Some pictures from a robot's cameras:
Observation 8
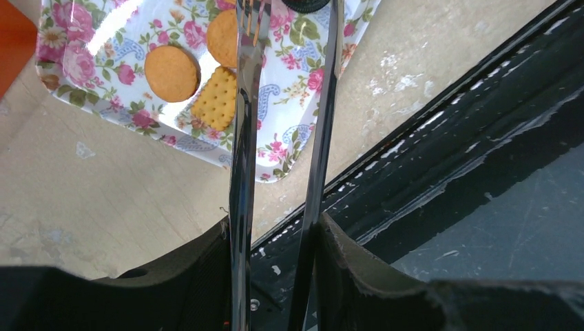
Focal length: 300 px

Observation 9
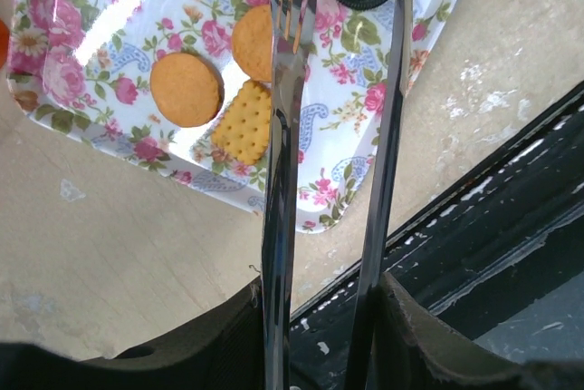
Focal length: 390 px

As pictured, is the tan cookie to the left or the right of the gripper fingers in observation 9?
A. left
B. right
A
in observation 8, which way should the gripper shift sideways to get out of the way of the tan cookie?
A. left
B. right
B
